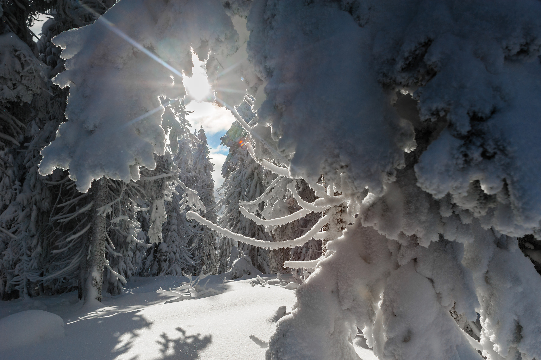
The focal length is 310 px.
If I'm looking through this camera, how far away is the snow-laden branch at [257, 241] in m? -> 2.44 meters.
